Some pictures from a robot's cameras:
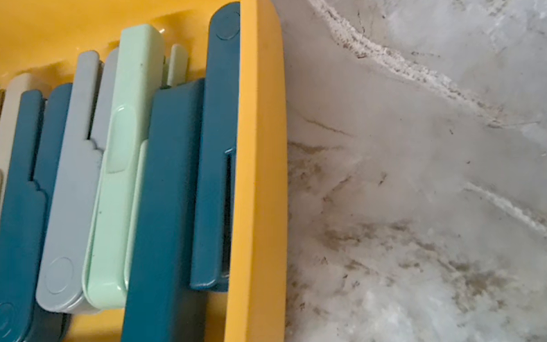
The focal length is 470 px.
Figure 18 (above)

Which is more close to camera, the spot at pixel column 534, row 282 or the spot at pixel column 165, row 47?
spot at pixel column 534, row 282
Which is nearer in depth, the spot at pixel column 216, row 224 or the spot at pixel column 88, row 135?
spot at pixel column 216, row 224
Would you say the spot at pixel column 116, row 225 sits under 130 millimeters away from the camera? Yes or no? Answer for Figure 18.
No
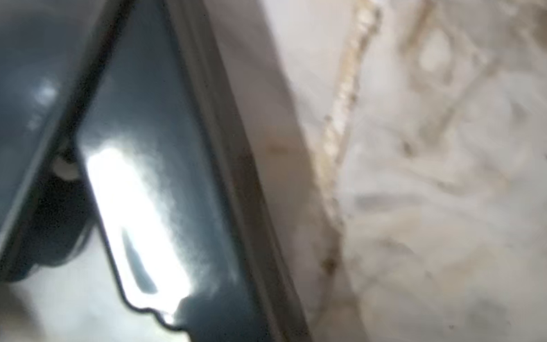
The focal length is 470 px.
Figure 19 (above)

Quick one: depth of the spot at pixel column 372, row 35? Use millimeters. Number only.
99
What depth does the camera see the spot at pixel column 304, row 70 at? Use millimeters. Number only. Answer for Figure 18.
264
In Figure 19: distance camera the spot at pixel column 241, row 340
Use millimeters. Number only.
88
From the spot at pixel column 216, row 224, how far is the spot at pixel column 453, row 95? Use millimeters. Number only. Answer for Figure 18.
128
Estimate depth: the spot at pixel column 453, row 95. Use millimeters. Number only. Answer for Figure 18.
221
